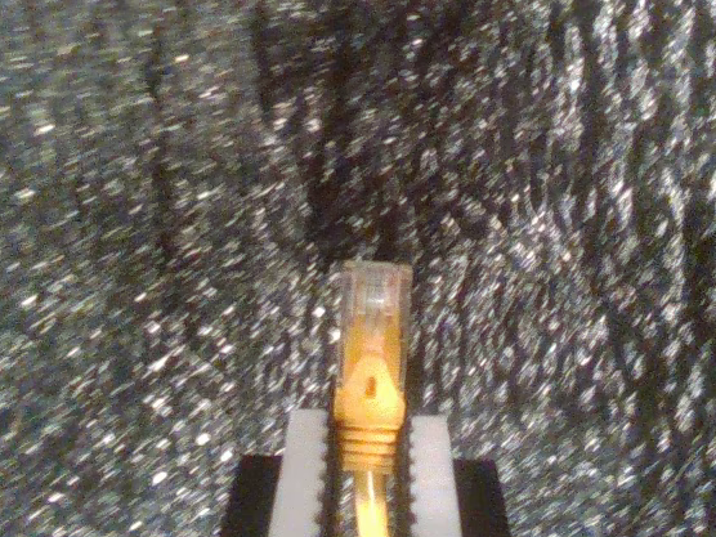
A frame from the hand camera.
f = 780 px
pixel (x=390, y=233) / pixel (x=523, y=226) distance (cm): 3.6
pixel (x=370, y=143) / pixel (x=223, y=104) distance (cm): 3.7
pixel (x=9, y=274) / pixel (x=426, y=365) distance (cm): 11.4
pixel (x=523, y=226) camera range (cm): 20.8
pixel (x=370, y=143) camera range (cm): 19.5
camera range to pixel (x=223, y=104) (cm): 18.8
estimated depth of pixel (x=129, y=350) (cm): 21.6
